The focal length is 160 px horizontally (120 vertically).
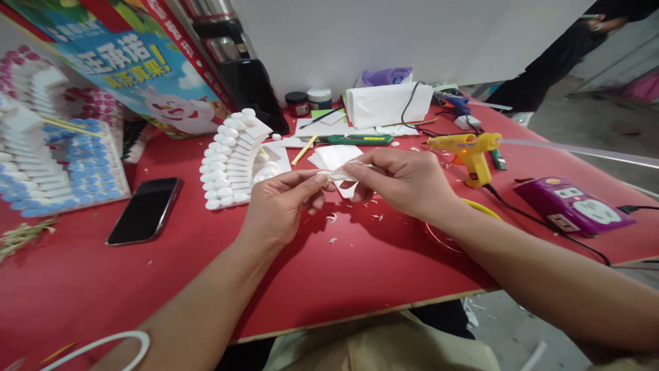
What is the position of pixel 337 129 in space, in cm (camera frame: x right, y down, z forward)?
(2.1, -17.1, 36.5)

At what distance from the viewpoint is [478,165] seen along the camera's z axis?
0.797 feet

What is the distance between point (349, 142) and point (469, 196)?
0.805 ft

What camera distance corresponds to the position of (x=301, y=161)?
1.071ft

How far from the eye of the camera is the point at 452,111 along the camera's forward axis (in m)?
0.389

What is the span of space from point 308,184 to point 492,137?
0.258 metres

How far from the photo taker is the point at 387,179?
0.153m

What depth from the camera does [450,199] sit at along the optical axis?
5.39 inches

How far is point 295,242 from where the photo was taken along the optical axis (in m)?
0.228

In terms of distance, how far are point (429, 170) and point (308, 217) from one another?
0.603 feet

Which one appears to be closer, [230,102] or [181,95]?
[181,95]

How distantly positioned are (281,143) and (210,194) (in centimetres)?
19.4

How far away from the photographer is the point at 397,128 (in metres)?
0.366

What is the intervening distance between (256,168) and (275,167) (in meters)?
0.042

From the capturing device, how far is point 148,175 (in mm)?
329

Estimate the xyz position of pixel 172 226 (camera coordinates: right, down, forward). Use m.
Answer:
(-0.250, 0.086, 0.256)

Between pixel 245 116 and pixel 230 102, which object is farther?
pixel 230 102

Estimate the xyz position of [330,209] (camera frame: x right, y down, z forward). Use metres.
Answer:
(0.004, 0.050, 0.256)

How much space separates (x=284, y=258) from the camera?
8.49 inches

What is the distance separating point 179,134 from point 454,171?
0.590 meters
